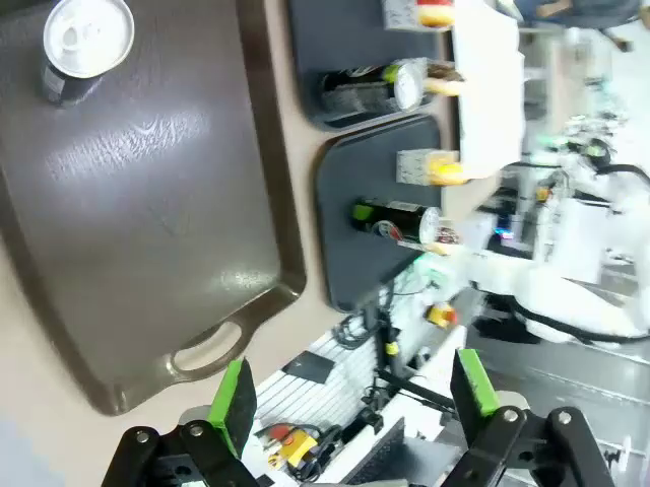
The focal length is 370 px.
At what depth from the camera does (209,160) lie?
34.0cm

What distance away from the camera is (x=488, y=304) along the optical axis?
12.203 feet

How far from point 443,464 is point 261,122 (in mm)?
1217

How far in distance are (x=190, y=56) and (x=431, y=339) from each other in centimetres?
122.3

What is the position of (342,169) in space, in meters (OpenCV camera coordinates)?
(0.024, -0.105, 0.484)

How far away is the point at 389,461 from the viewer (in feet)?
3.67

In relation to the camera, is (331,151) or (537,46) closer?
(331,151)

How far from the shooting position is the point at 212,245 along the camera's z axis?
0.37 meters

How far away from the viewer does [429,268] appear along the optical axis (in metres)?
1.08

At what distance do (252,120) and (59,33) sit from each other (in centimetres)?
24.5

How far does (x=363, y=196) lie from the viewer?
529 millimetres

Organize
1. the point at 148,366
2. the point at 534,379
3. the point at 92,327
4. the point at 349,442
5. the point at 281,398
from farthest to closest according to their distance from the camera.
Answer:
the point at 534,379
the point at 349,442
the point at 281,398
the point at 148,366
the point at 92,327

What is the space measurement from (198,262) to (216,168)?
0.10m

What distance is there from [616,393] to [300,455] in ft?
13.70

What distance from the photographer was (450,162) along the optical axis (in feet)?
1.82

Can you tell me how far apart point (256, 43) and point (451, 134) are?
49.0 cm

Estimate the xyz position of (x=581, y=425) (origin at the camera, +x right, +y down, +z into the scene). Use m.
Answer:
(0.079, 0.054, 0.084)

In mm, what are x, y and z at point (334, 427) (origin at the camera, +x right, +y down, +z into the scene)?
(25, 464, 880)

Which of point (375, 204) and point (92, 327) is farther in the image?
point (375, 204)

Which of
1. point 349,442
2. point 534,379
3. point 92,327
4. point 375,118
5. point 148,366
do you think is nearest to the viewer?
point 92,327

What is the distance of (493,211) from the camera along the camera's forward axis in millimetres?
2977

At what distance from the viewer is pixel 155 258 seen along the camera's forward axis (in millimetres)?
322

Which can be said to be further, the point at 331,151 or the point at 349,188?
the point at 349,188
